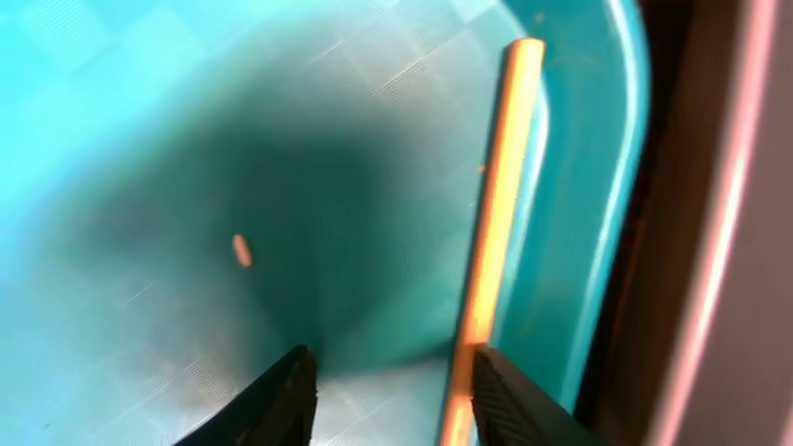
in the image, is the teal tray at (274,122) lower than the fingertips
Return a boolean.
False
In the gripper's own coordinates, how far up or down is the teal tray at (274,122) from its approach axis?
5.5 centimetres up
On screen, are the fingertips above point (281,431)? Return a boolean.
True
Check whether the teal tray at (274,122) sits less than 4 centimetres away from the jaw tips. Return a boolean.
False
